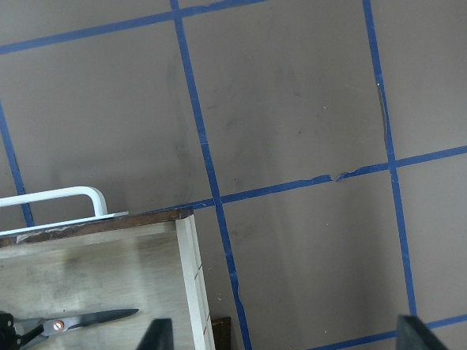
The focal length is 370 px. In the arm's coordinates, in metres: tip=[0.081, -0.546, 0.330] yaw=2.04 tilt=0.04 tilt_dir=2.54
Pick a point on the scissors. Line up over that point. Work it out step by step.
Scissors: at (20, 333)
Going straight down, the gripper lands at: (255, 215)
Error right in the image ≈ -0.237 m
Error up in the image ≈ -0.094 m
Image right, in the arm's axes = (cos(yaw), sin(yaw)) = (cos(2.04), sin(2.04)) = (-0.452, 0.892)
Image up, in the arm's axes = (-sin(yaw), cos(yaw)) = (-0.892, -0.452)
Move = error right · image right + error up · image up = -0.237 · (-0.452, 0.892) + (-0.094) · (-0.892, -0.452) = (0.191, -0.169) m
New position = tip + move = (0.081, -0.546) + (0.191, -0.169) = (0.272, -0.715) m
Distance to move = √(0.191² + (-0.169)²) = 0.255 m
Lined up before the move (within 0.02 m)? 0.255 ≥ 0.02, so no
